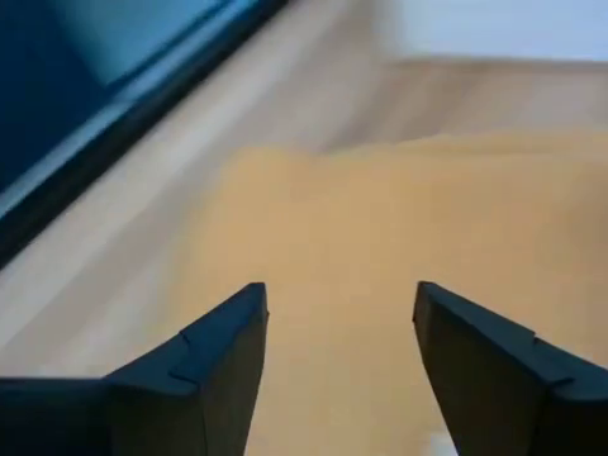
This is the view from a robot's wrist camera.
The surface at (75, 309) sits 0.27 meters from the camera.
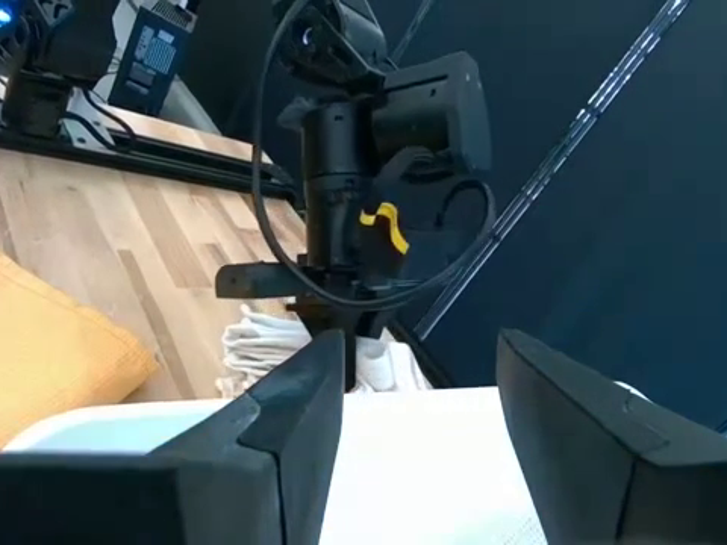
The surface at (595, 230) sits 1.46 meters from the camera.
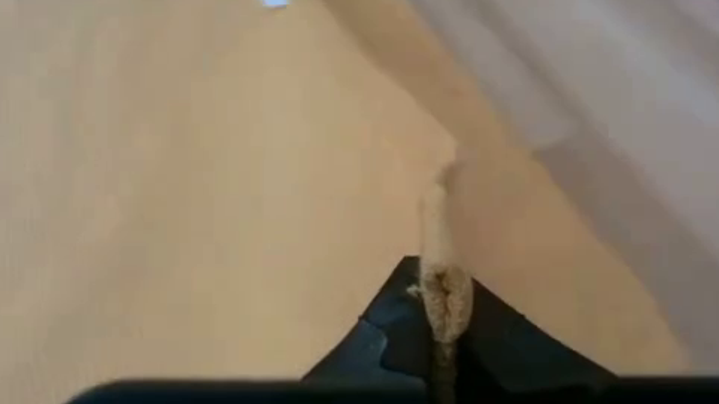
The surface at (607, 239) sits 0.17 meters from the camera.
